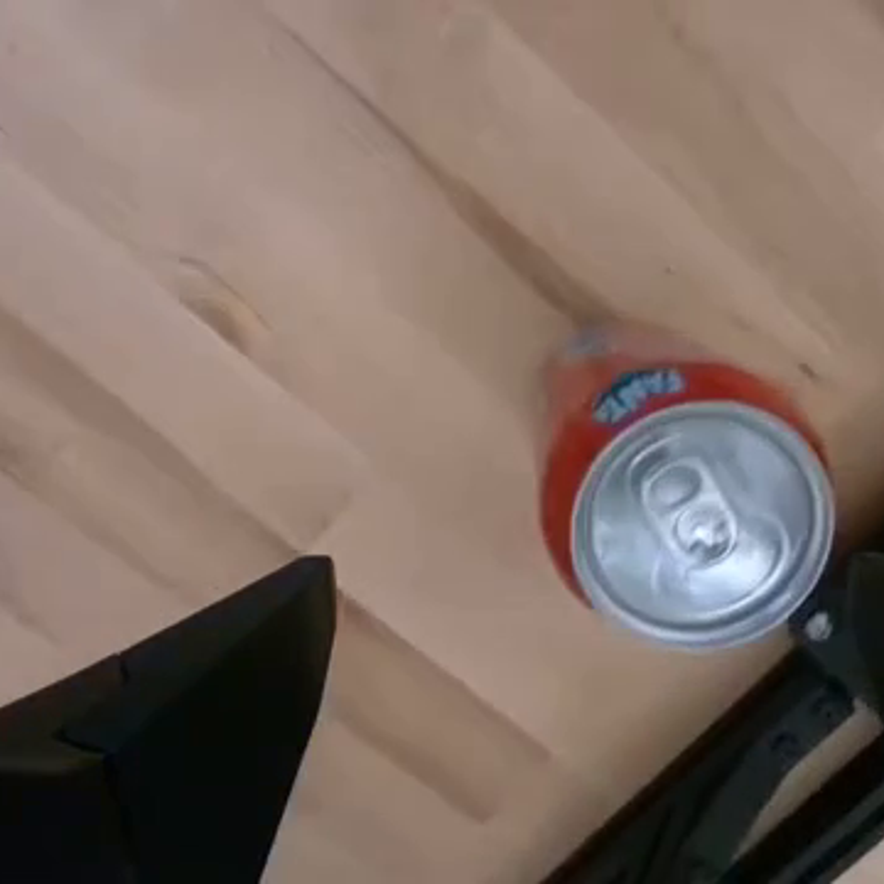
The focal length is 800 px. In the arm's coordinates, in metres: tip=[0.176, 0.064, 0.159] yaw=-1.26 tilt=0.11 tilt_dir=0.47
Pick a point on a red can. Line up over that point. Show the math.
Red can: pixel (693, 502)
Spot straight below the gripper: (583, 479)
Error right in the picture: about 0.021 m
Error up in the picture: about -0.005 m
Picture right, in the arm's axes = (cos(yaw), sin(yaw)) = (cos(-1.26), sin(-1.26)) = (0.306, -0.952)
Picture up, in the arm's axes = (-sin(yaw), cos(yaw)) = (0.952, 0.306)
Move = error right * picture right + error up * picture up = 0.021 * (0.306, -0.952) + (-0.005) * (0.952, 0.306) = (0.002, -0.022) m
Goal = tip + move = (0.176, 0.064) + (0.002, -0.022) = (0.178, 0.042) m
Distance to move = sqrt(0.002^2 + (-0.022)^2) = 0.022 m
Lined up already (within 0.02 m)? 0.022 >= 0.02, so no
